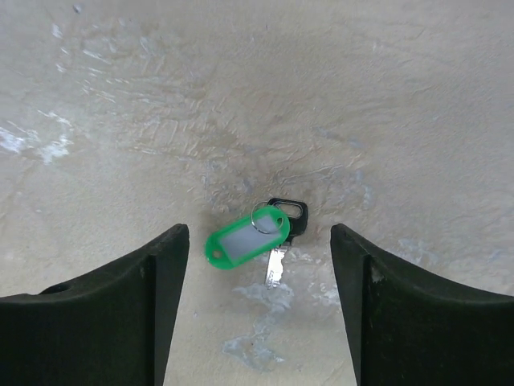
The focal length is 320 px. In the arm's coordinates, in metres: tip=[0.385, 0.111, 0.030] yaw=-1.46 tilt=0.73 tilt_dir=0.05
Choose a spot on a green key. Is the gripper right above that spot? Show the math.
Green key: pixel (233, 245)
Where the gripper would land: (258, 223)
Offset right in the image ≈ -0.013 m
Offset up in the image ≈ -0.013 m
Image right, in the arm's axes = (cos(yaw), sin(yaw)) = (cos(-1.46), sin(-1.46)) = (0.111, -0.994)
Image up, in the arm's axes = (-sin(yaw), cos(yaw)) = (0.994, 0.111)
Move = offset right · image right + offset up · image up = -0.013 · (0.111, -0.994) + (-0.013) · (0.994, 0.111) = (-0.014, 0.011) m
Goal = tip + move = (0.385, 0.111) + (-0.014, 0.011) = (0.371, 0.122) m
Distance to move = √((-0.014)² + 0.011²) = 0.018 m
Lined up (within 0.02 m)? 0.018 < 0.02, so yes
